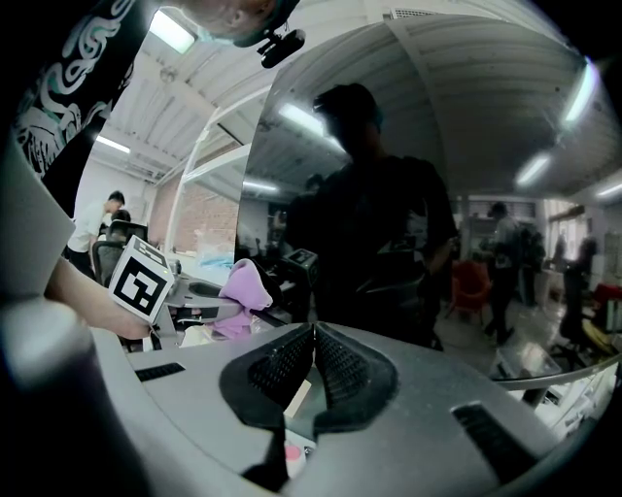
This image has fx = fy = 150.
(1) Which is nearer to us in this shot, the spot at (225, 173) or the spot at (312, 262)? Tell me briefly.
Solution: It's the spot at (312, 262).
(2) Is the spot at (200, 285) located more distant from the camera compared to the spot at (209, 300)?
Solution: yep
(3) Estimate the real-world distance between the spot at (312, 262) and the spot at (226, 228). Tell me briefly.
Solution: Around 153.2 centimeters.
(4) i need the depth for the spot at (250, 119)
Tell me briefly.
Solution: The camera is 68.1 centimeters from the spot at (250, 119).
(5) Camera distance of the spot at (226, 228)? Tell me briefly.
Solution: It's about 139.7 centimeters away.
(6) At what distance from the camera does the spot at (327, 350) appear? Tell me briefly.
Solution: 8.7 centimeters.
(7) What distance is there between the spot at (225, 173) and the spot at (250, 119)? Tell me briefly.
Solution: Estimated: 46.7 centimeters.
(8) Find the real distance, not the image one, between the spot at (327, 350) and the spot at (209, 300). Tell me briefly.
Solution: Straight line: 18.8 centimeters.
